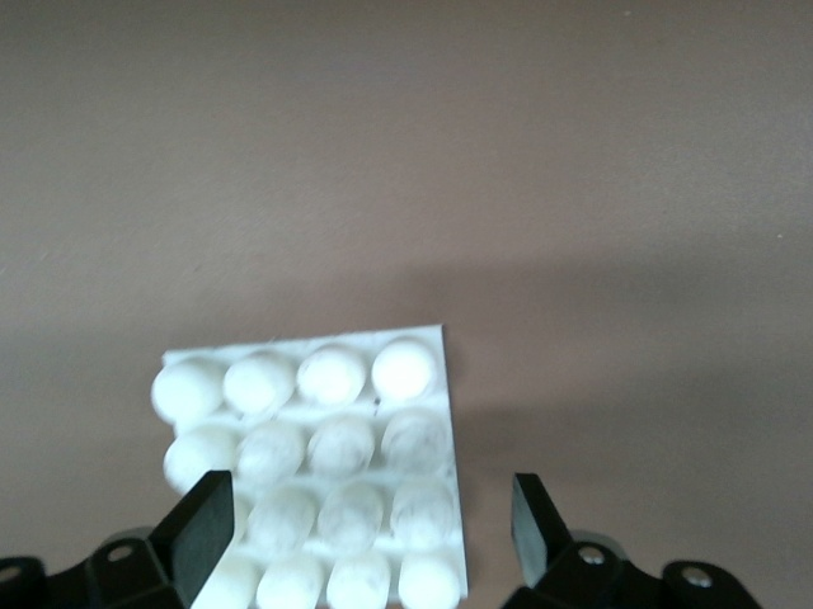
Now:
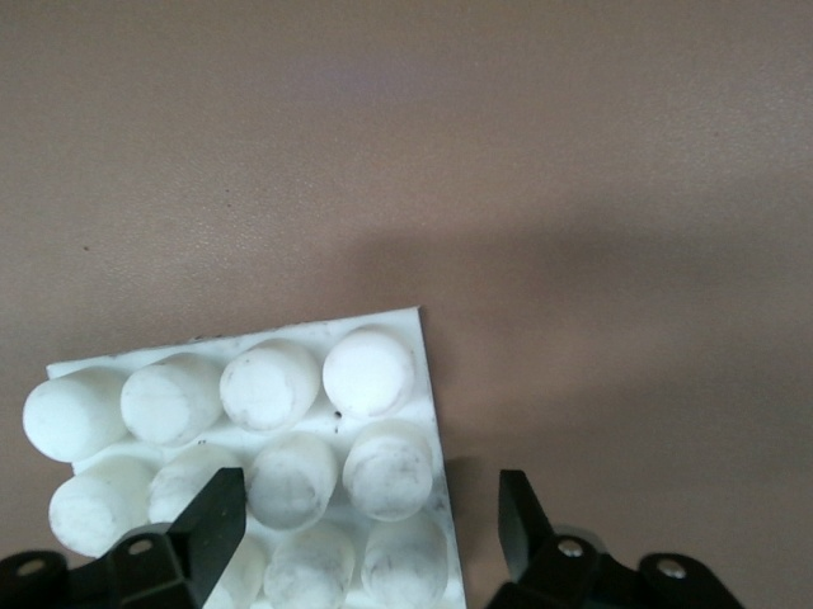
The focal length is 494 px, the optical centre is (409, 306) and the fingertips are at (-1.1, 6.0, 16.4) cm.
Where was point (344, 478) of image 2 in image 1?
[383, 446]
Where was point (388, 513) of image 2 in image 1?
[413, 472]
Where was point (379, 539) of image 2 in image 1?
[405, 492]
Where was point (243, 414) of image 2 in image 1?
[313, 395]
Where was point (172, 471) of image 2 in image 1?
[257, 435]
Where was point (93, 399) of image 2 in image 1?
[204, 379]
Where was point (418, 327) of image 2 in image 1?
[441, 340]
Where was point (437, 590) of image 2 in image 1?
[445, 532]
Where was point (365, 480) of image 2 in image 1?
[398, 447]
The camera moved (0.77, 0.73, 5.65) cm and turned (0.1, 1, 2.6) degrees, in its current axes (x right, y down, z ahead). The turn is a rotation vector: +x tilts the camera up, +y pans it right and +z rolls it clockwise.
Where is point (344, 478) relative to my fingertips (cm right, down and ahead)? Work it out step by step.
Match in image 1: (383, 446)
Lens distortion: small
With the camera's turn undone = (383, 446) rotated by (-0.1, -1, -2.6) degrees = (381, 448)
Parallax in x = 381 - 344 = 37 px
Pixels from centre = 381 - 409 = -28 px
Depth = (focal length * move right - pixels from centre * move ahead) / parallax = (494 * 0.77 - (-28) * 5.65) / 37 = (380.38 - (-158.2)) / 37 = 538.58 / 37 = 14.6 cm
Right of the camera = (x - centre x) * depth / focal length = (344 - 409) * 14.6 / 494 = -1.9 cm
Down from the camera = (y - centre y) * depth / focal length = (478 - 306) * 14.6 / 494 = 5.1 cm
From the fingertips = (right, down, depth) - fingertips = (-1.9, 5.1, 14.6) - (-1.1, 6.0, 16.4) = (-0.8, -0.9, -1.8) cm
Is that point where the fingertips would close? maybe
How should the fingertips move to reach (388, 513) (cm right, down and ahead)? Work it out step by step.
Match in image 1: (413, 472)
Lens distortion: small
With the camera's turn undone = (413, 472) rotated by (-0.1, -1, -2.6) degrees = (412, 473)
Parallax in y = 473 - 513 = -40 px
Pixels from centre = 473 - 306 = 167 px
Depth = (focal length * move down - pixels from centre * move ahead) / parallax = (494 * 0.73 - 167 * 5.65) / (-40) = (360.62 - 943.55) / (-40) = -582.93 / (-40) = 14.6 cm
Right of the camera = (x - centre x) * depth / focal length = (388 - 409) * 14.6 / 494 = -0.6 cm
Down from the camera = (y - centre y) * depth / focal length = (513 - 306) * 14.6 / 494 = 6.1 cm
From the fingertips = (right, down, depth) - fingertips = (-0.6, 6.1, 14.6) - (-1.1, 6.0, 16.4) = (0.5, 0.1, -1.8) cm
Is that point where the fingertips would close? yes
